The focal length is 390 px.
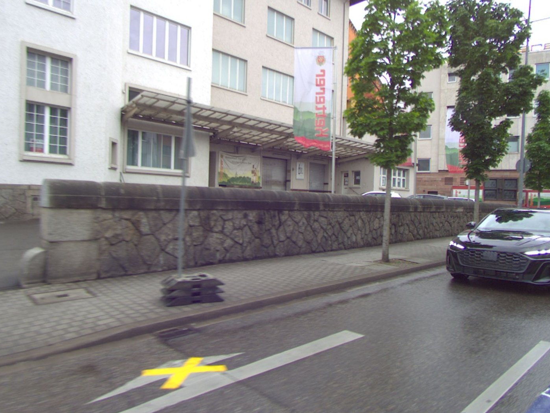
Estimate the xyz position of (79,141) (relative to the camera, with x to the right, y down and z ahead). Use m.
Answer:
(-7.65, -2.46, 14.61)

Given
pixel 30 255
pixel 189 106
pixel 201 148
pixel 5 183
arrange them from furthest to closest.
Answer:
1. pixel 201 148
2. pixel 5 183
3. pixel 30 255
4. pixel 189 106

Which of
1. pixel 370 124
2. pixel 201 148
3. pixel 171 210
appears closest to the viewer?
pixel 171 210

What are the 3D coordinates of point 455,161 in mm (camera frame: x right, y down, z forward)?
(8772, -2119, 19855)

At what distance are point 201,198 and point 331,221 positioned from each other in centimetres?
439

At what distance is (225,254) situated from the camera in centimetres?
835

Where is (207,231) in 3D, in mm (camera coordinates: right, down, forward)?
(-1396, 493, 7931)

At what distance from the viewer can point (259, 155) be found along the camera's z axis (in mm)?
26153

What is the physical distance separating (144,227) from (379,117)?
559 cm

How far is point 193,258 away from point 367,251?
5242 millimetres

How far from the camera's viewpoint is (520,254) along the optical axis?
23.1ft

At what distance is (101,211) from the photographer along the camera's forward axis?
6404 mm

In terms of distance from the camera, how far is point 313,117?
40.0 ft

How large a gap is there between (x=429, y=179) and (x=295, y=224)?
37.0 meters

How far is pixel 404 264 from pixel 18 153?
13046 mm

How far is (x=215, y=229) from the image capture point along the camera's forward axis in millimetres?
8116

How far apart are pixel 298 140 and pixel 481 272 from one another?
19.7ft

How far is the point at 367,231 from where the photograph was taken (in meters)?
12.2

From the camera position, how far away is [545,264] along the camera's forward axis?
687 cm

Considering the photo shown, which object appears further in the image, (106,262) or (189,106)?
(106,262)

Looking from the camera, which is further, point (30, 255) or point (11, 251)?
point (11, 251)

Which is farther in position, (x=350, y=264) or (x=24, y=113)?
(x=24, y=113)

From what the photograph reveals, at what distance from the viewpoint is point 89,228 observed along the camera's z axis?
6266 millimetres
